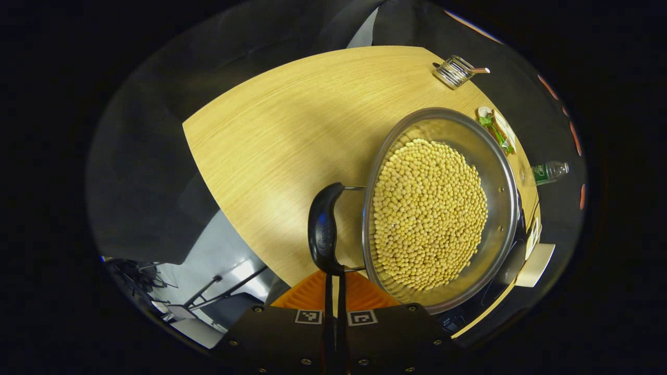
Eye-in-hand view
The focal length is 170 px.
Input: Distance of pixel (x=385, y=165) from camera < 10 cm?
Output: No
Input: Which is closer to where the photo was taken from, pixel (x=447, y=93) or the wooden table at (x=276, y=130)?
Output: wooden table at (x=276, y=130)
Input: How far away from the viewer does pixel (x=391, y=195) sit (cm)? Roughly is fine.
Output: 18
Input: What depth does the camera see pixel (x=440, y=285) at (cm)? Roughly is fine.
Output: 16
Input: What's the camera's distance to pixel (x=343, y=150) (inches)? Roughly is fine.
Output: 7
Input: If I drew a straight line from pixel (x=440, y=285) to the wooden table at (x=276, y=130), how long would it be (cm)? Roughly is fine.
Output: 33
